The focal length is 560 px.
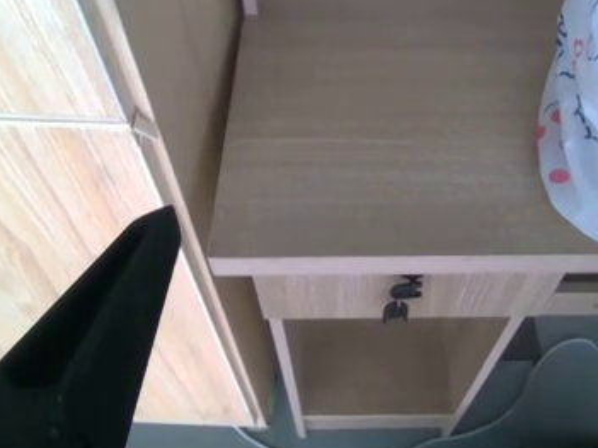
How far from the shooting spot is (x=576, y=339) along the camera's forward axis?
1161 mm

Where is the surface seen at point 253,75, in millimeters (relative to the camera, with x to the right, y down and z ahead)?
(-48, -154, 609)

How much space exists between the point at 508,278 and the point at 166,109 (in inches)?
13.27

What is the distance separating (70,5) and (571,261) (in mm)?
412

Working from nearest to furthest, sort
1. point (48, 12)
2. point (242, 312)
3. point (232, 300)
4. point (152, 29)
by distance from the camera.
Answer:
1. point (48, 12)
2. point (152, 29)
3. point (232, 300)
4. point (242, 312)

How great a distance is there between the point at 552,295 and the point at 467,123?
0.193 m

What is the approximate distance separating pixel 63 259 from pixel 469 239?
39.2 cm

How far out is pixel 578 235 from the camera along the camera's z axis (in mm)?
469

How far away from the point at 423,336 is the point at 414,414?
15.2cm

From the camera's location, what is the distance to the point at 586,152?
1.505 feet

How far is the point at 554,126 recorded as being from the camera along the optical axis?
503 millimetres

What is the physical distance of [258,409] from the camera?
98.5 cm

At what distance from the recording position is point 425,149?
21.20 inches

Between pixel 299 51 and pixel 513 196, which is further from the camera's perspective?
pixel 299 51

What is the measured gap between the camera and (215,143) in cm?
59.6

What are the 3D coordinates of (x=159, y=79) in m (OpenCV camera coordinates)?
(-0.105, -0.108, 0.442)

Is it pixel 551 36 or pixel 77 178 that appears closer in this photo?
pixel 77 178

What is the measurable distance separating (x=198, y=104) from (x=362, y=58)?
7.58 inches

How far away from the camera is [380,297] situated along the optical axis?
0.531 meters

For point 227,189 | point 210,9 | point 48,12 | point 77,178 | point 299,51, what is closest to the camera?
point 48,12

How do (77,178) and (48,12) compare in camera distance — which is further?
(77,178)

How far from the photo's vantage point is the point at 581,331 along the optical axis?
1174 millimetres

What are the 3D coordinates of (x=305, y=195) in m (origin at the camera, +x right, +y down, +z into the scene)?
(0.006, -0.025, 0.512)
